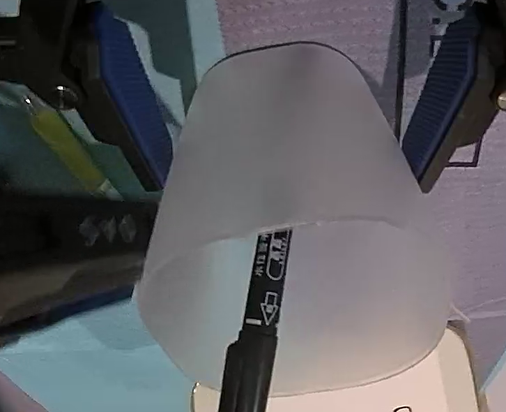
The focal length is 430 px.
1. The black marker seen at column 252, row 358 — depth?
0.100 m
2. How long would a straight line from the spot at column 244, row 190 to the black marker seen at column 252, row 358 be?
0.045 m
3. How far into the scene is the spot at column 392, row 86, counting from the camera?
0.152 m
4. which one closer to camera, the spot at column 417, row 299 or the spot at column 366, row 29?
The spot at column 417, row 299
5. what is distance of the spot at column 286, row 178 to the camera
0.079 m
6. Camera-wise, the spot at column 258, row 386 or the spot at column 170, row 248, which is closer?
The spot at column 170, row 248
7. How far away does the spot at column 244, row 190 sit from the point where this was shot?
0.079 m
